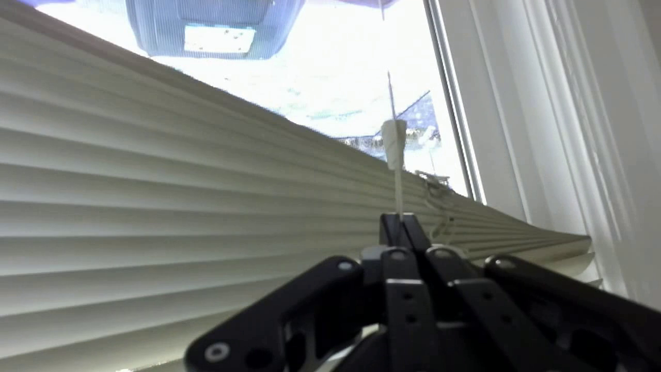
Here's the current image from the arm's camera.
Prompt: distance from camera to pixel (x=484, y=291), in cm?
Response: 10.0 centimeters

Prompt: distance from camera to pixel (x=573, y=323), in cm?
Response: 10.1 centimeters

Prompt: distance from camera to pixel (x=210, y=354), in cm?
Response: 8.4 centimeters

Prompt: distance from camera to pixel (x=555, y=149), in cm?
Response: 30.3 centimeters

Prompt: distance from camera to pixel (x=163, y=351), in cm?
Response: 11.6 centimeters

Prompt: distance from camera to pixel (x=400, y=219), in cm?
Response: 16.0 centimeters

